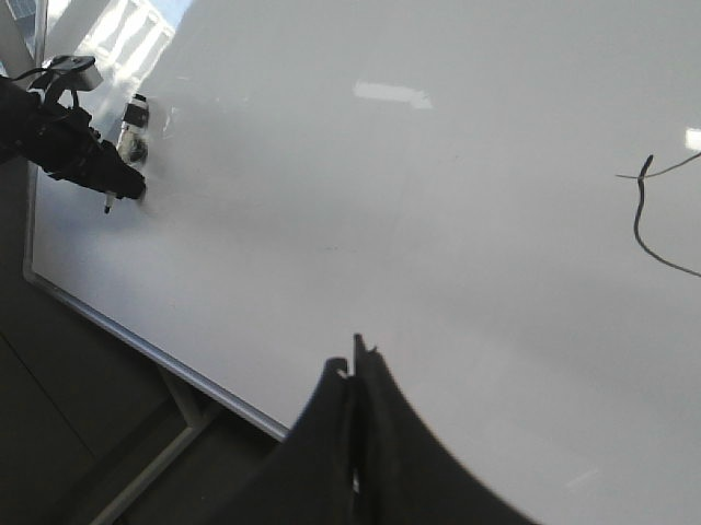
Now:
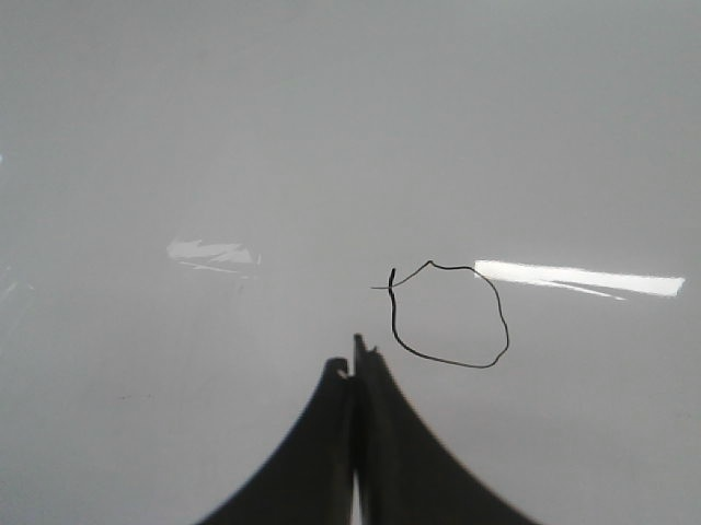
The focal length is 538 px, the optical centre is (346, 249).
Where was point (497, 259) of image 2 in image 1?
out of view
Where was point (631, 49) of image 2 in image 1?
out of view
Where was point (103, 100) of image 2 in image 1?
out of view
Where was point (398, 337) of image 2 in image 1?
[639, 238]
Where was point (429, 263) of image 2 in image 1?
[699, 155]
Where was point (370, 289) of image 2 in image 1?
[615, 177]
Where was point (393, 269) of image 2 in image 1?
[651, 156]
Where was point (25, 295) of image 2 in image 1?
[245, 140]
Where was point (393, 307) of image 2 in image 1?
[641, 202]
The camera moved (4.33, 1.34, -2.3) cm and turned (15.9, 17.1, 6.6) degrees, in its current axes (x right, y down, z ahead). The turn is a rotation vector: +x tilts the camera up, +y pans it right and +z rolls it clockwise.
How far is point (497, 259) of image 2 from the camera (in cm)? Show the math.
Match in image 1: out of view, so can't triangulate
Estimated depth ≈ 39.3 cm
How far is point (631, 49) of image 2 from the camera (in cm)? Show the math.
Match in image 1: out of view, so can't triangulate
Estimated depth ≈ 38.8 cm
